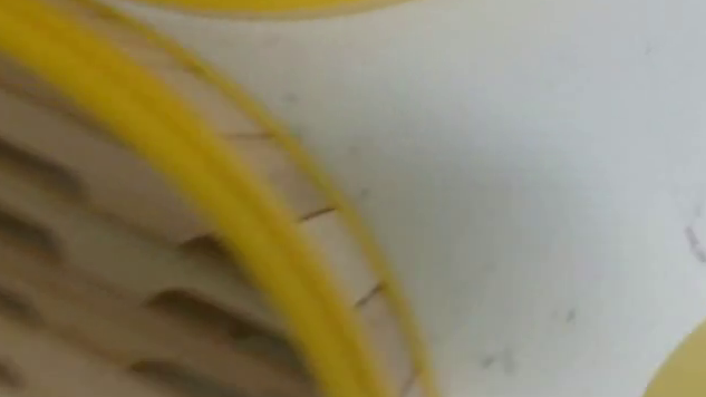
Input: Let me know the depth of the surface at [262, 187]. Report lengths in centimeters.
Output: 16.6 cm
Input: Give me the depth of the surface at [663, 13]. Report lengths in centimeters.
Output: 20.3 cm
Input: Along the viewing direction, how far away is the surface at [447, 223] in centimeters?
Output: 21.6 cm
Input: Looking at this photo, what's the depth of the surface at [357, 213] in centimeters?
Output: 21.7 cm
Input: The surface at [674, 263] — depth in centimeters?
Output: 20.7 cm
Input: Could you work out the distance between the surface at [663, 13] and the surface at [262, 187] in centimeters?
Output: 9.2 cm
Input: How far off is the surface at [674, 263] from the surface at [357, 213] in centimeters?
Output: 6.8 cm
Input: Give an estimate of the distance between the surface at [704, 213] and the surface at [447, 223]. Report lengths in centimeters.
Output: 5.4 cm
